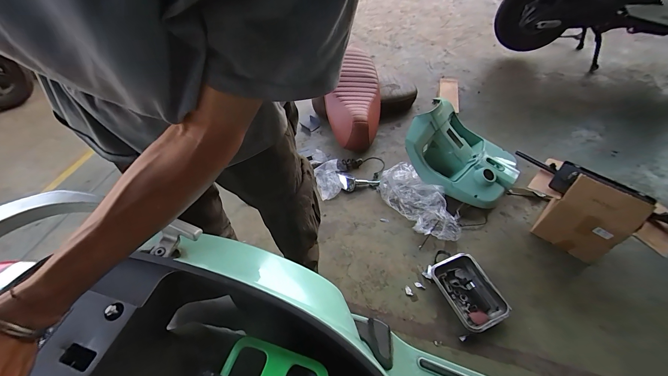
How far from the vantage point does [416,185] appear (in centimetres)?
133.8

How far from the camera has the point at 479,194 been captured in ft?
4.062

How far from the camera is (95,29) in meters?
0.168

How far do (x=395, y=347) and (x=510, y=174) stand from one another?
3.325 feet

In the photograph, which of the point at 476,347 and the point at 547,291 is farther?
the point at 547,291

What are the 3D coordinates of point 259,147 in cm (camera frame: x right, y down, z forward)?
(-12.2, -6.7, 47.3)

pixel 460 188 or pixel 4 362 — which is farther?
pixel 460 188

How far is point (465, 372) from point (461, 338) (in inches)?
14.79

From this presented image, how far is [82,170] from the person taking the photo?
5.379 ft

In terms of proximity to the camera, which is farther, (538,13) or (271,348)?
(538,13)

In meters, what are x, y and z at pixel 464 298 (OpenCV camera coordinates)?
(0.474, 0.400, 1.046)

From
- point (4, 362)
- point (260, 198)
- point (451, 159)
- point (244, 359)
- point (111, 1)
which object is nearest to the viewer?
point (111, 1)

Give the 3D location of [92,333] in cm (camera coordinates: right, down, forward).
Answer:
(-29.3, 17.7, 35.1)

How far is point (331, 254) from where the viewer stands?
122.8cm

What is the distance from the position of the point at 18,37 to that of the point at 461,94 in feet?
6.782

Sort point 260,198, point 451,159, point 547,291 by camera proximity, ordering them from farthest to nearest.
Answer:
point 451,159 → point 547,291 → point 260,198

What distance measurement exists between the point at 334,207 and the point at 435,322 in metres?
0.634

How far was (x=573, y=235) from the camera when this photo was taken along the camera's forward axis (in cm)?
106.1

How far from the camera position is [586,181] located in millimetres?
981

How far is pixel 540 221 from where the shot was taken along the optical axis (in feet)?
3.866

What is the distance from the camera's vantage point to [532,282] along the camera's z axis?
1.092 metres

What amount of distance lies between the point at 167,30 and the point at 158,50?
0.056 feet

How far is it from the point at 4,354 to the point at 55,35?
0.884 ft
